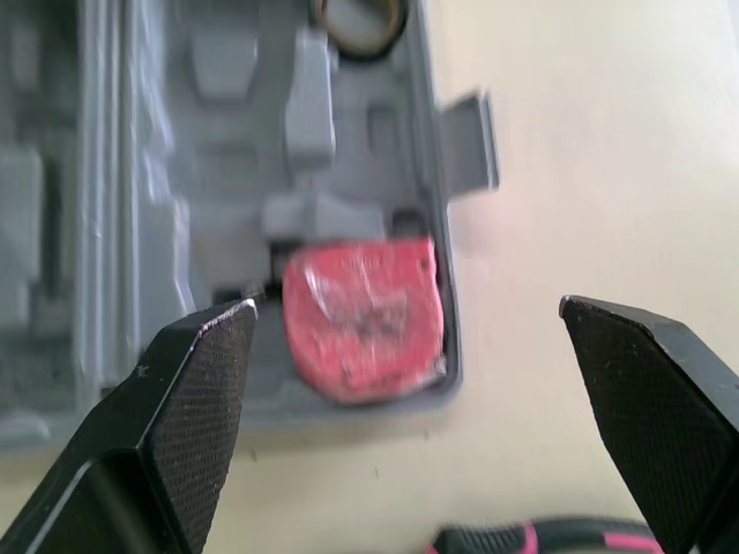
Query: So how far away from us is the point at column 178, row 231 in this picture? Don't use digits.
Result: seventeen centimetres
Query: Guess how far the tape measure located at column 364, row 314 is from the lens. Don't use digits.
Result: sixteen centimetres
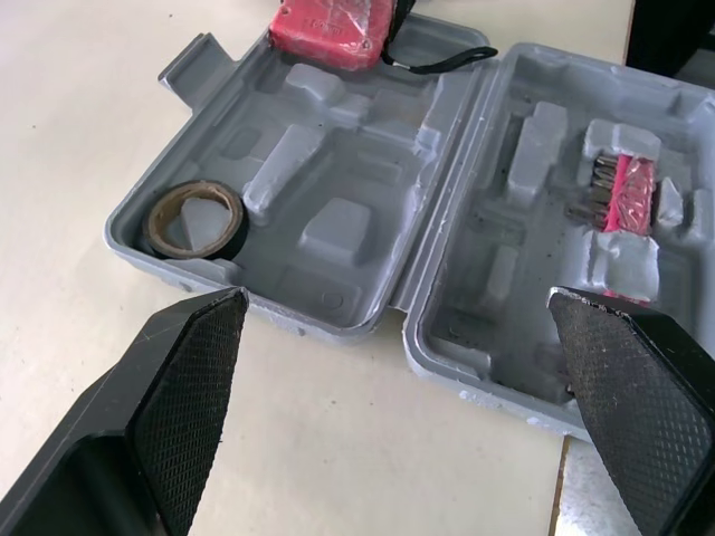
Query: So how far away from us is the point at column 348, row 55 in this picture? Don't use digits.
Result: twenty-three centimetres
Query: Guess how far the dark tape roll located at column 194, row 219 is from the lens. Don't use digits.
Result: nineteen centimetres
